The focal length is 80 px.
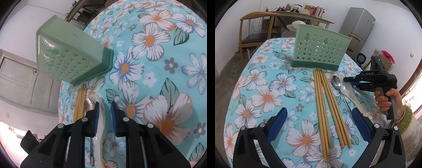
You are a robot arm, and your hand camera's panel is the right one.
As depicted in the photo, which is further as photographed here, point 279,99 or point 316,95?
point 316,95

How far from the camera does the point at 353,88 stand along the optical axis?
26.5 cm

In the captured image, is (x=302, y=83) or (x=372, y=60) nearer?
(x=302, y=83)

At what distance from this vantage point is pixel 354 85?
0.277m

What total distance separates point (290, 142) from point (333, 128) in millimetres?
89

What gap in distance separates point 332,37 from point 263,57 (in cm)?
23.8

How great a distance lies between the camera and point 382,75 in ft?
0.520

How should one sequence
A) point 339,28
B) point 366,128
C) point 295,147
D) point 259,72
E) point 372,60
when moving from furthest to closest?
point 339,28
point 372,60
point 259,72
point 295,147
point 366,128

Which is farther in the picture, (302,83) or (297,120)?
(302,83)

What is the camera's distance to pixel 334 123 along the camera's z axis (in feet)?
0.509

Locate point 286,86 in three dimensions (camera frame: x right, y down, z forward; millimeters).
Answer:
(-77, -1, 182)

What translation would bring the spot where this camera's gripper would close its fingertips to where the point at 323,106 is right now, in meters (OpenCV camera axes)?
(0.012, 0.008, 0.044)

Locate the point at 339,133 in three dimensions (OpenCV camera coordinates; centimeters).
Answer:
(4.2, 9.3, 13.8)

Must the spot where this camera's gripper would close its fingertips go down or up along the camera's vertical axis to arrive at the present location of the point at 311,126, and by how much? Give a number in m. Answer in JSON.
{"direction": "down", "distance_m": 0.040}

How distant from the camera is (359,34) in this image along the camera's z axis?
157.8cm

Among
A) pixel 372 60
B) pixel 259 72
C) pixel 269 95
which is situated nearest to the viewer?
pixel 269 95

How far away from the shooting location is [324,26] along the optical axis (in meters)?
1.771

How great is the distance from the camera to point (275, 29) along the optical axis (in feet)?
3.894

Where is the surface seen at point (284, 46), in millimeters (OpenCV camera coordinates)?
(-164, -196, 320)

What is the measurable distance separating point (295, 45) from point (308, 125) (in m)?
0.215

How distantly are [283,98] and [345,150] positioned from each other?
0.170 meters

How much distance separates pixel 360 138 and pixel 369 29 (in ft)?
8.522

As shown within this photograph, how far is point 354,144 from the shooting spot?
129mm

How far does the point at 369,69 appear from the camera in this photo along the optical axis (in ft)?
4.601

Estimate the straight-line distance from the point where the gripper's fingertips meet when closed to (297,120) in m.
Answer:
0.049

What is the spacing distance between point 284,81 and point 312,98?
0.083 metres

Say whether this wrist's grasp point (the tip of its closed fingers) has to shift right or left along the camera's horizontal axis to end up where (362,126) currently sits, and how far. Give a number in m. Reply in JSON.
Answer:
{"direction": "right", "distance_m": 0.052}
